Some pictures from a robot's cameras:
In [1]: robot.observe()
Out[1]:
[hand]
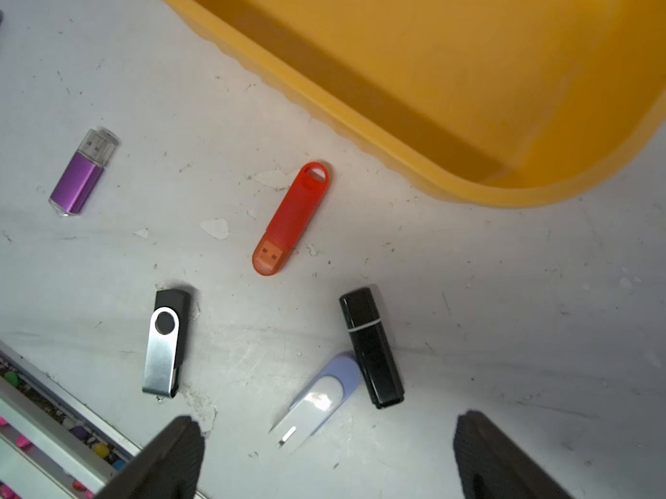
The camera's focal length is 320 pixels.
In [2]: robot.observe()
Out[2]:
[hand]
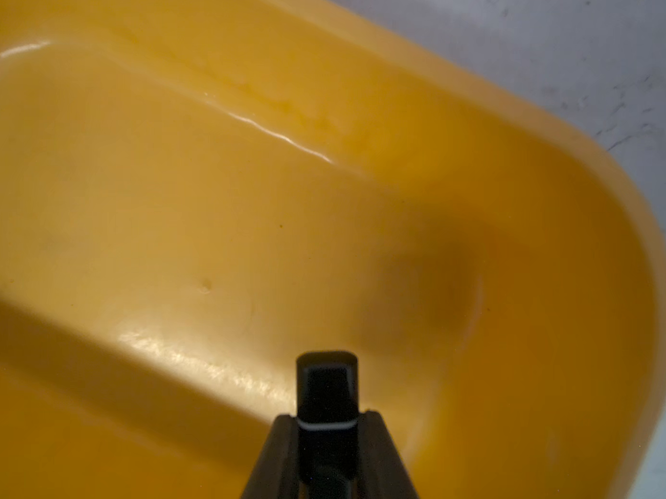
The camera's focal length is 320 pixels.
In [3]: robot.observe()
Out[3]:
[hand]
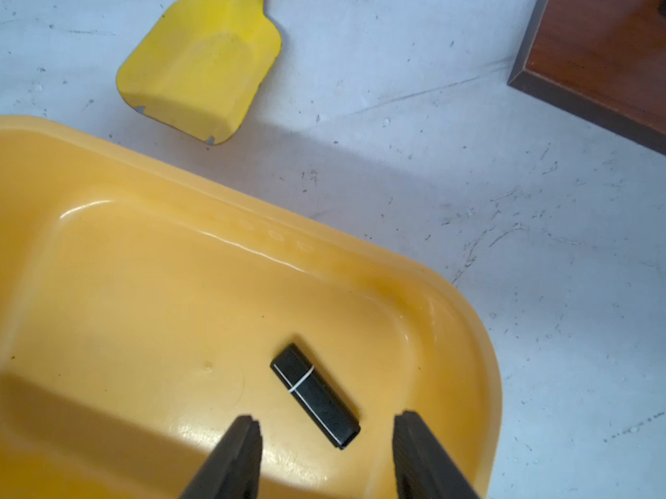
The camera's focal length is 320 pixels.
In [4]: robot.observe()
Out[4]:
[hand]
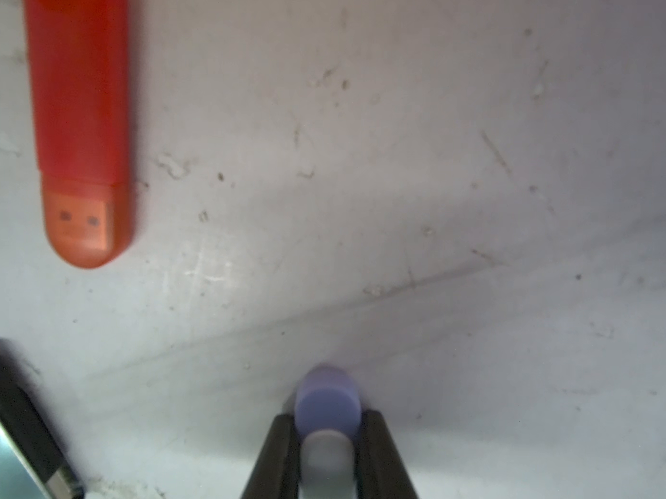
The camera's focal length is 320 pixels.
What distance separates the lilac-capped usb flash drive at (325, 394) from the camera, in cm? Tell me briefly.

8.4 cm from the camera.

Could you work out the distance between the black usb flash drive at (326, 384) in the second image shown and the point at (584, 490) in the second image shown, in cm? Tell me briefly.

Roughly 6.8 cm.

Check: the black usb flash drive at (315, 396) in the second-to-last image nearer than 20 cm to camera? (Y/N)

Y.

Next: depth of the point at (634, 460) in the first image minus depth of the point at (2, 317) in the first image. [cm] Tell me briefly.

That's about -3.5 cm.

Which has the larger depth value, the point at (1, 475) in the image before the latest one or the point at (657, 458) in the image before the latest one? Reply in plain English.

Probably the point at (657, 458) in the image before the latest one.

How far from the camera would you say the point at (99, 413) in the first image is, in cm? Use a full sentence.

The point at (99, 413) in the first image sits about 18.8 cm away.

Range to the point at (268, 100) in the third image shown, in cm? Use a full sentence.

The point at (268, 100) in the third image shown sits about 19.6 cm away.

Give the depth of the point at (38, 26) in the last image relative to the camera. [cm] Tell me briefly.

Maybe 6.0 cm.

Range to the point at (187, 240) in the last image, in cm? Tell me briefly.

The depth is 8.0 cm.

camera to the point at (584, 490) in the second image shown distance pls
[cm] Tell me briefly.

8.1 cm from the camera.

